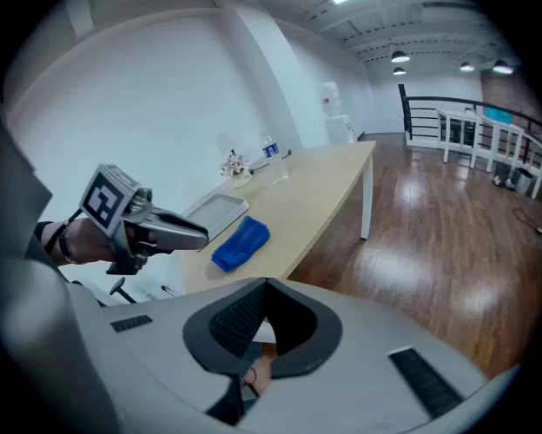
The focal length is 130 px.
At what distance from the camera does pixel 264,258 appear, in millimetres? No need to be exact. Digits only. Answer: 294
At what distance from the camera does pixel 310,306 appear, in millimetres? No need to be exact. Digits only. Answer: 64
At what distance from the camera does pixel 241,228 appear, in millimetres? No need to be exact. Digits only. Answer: 331
